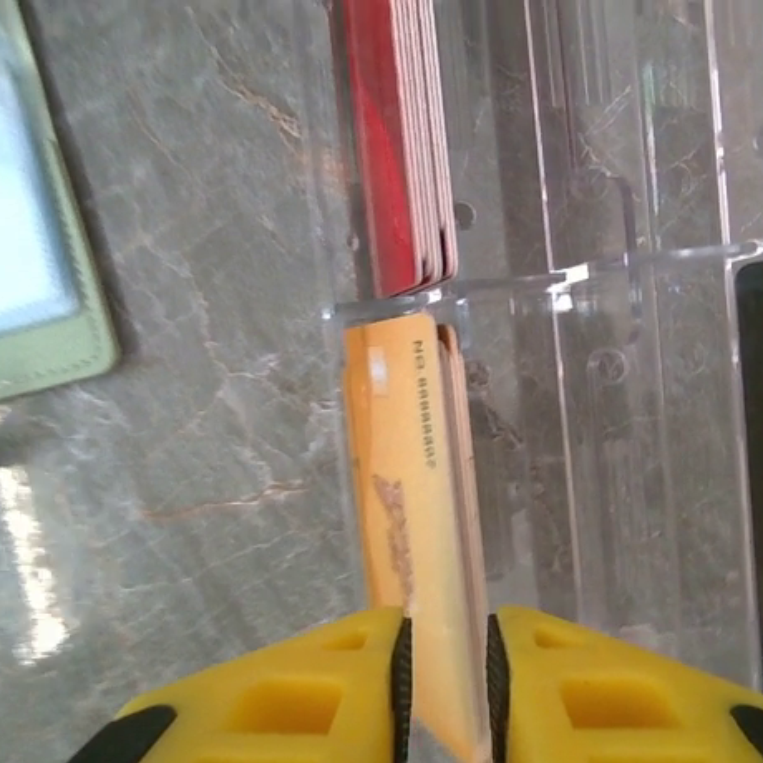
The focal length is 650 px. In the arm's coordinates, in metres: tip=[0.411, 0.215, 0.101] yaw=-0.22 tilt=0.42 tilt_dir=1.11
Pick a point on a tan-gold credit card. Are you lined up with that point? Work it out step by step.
Tan-gold credit card: pixel (407, 407)
Where the gripper would land: (433, 567)
Gap right in the picture ≈ -0.005 m
Gap up in the picture ≈ 0.031 m
Picture right, in the arm's axes = (cos(yaw), sin(yaw)) = (cos(-0.22), sin(-0.22)) = (0.976, -0.218)
Picture up, in the arm's axes = (-sin(yaw), cos(yaw)) = (0.218, 0.976)
Move = gap right × picture right + gap up × picture up = -0.005 × (0.976, -0.218) + 0.031 × (0.218, 0.976) = (0.002, 0.031) m
Goal = tip + move = (0.411, 0.215) + (0.002, 0.031) = (0.413, 0.246) m
Length of the move = √(0.002² + 0.031²) = 0.031 m
Lined up (within 0.02 m)? 0.031 ≥ 0.02, so no
